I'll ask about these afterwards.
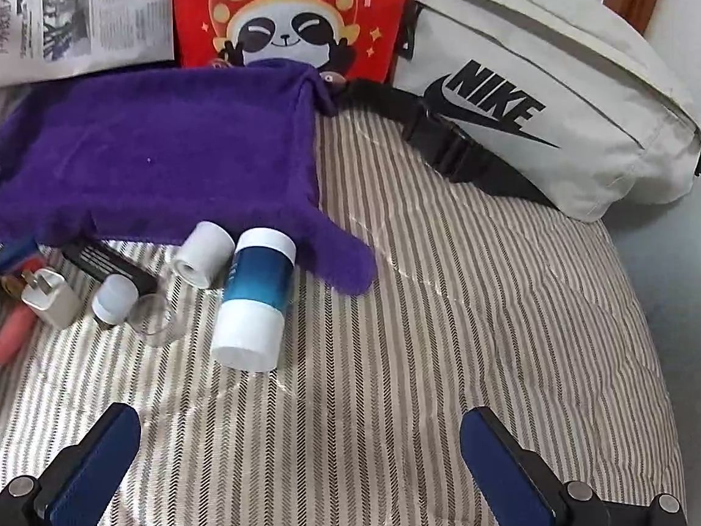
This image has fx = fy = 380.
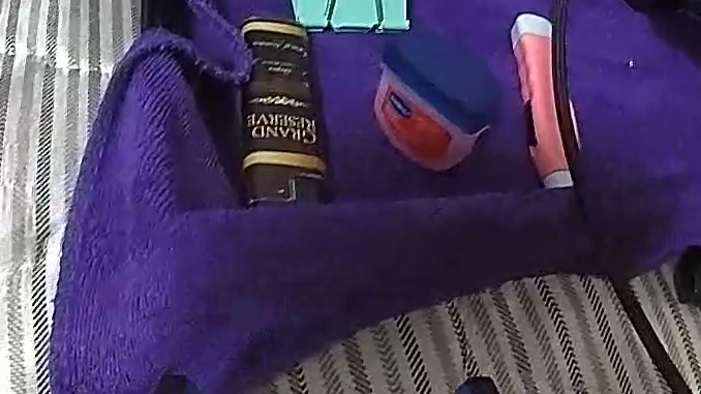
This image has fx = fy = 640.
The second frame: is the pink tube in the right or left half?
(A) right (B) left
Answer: (A)
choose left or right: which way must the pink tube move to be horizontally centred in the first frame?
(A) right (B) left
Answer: (A)
